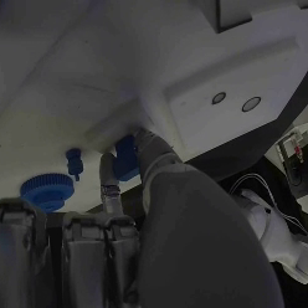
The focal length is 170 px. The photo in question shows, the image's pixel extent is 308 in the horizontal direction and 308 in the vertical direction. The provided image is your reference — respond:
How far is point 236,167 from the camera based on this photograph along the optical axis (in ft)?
1.579

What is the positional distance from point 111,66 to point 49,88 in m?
0.035

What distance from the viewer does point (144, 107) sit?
0.394 ft

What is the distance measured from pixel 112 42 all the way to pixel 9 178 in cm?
13.7

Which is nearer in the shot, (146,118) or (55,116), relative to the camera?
(55,116)

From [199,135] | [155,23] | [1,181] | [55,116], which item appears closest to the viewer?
[155,23]

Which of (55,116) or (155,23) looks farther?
(55,116)

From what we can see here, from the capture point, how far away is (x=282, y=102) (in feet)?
0.596

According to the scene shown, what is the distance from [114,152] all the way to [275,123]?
276mm

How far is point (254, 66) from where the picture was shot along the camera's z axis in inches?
4.38

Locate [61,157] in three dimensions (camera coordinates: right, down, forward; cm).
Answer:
(-8.3, 0.0, 13.7)

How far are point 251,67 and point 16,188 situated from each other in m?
0.233

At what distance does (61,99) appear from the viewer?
91mm

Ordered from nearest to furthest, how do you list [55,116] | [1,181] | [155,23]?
[155,23], [55,116], [1,181]

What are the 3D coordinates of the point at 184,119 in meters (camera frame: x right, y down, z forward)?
(0.027, -0.024, 0.147)

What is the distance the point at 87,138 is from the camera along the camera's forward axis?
0.126 m

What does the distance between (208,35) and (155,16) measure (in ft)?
0.110

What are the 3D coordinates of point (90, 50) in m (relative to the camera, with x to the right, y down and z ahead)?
(-0.030, -0.042, 0.075)

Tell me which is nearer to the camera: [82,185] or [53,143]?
[53,143]

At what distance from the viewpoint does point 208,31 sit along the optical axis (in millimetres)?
86

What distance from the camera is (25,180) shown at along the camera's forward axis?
137 mm

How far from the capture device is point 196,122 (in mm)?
158

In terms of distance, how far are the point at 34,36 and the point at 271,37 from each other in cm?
13.8
